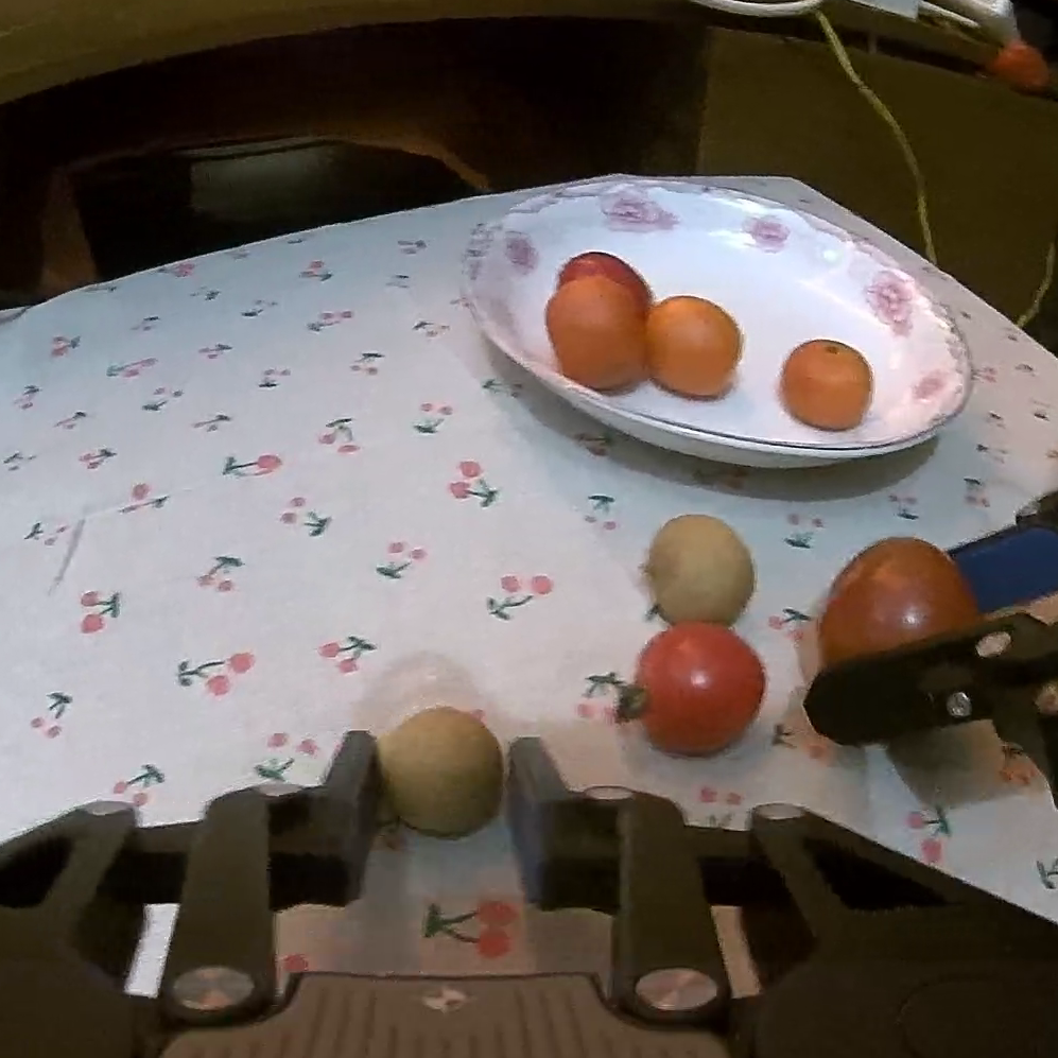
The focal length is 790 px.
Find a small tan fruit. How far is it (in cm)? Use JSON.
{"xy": [439, 768], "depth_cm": 14.5}
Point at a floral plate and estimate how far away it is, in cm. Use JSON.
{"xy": [904, 333], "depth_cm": 25.1}
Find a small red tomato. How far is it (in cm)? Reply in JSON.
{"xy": [703, 689], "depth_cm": 15.5}
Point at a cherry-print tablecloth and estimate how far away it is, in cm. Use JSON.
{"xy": [66, 514], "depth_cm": 22.2}
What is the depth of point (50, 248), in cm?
32.7
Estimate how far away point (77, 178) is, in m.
0.328
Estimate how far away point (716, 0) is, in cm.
30.0
